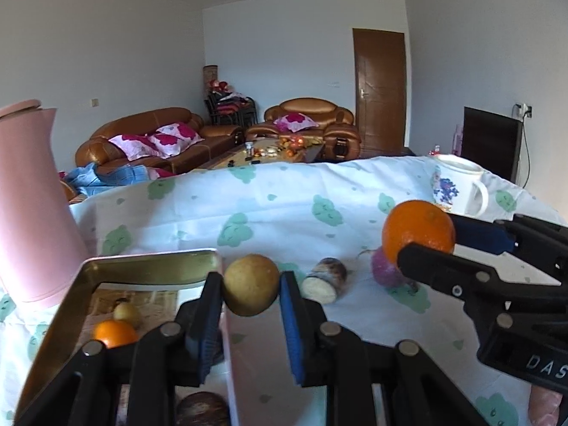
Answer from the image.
If one sentence says the pink kettle is not left of centre and another says the pink kettle is not right of centre, which sentence is correct, the second or the first?
the second

To bring the small brown-green round fruit located at [252, 277] into the middle of the view after focusing on the pink kettle, should I tell the operator to pan right or left?
right

Suppose someone insists the small brown-green round fruit located at [252, 277] is not closer to the camera than the pink kettle. Are they wrong or right?
wrong

